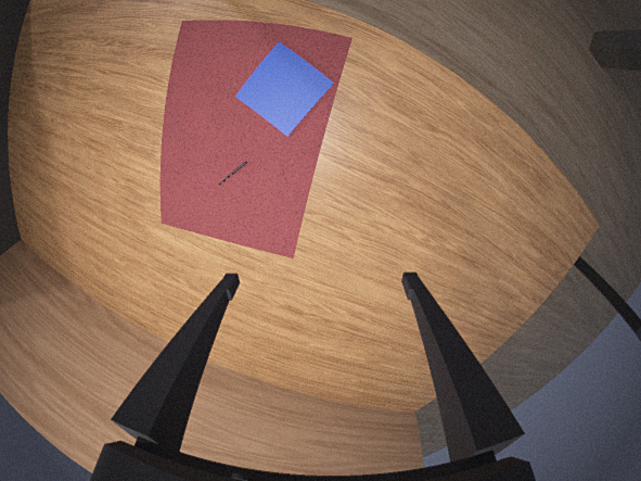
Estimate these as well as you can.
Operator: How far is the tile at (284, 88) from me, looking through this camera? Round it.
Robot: about 13 inches
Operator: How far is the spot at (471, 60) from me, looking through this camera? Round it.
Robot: about 37 inches
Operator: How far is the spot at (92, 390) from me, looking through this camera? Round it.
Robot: about 16 inches
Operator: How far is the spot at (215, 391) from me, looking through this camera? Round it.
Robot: about 23 inches
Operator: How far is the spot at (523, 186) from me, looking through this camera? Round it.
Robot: about 14 inches
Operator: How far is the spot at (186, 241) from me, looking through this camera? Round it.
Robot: about 18 inches
